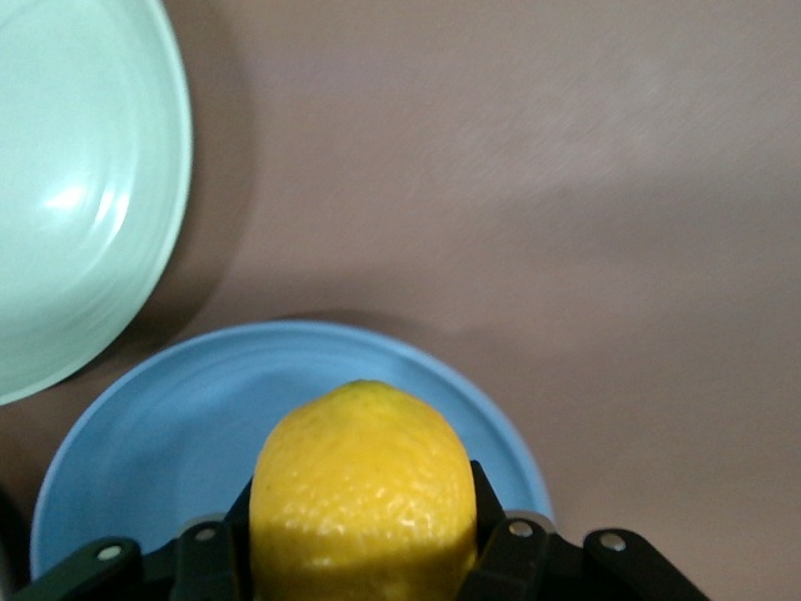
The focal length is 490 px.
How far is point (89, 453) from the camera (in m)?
0.182
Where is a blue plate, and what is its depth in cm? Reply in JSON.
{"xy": [175, 432], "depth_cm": 19.0}
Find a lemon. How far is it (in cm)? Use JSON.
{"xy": [363, 482], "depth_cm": 11.0}
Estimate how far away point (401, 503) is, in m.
0.109
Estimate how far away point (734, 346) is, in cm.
19.6
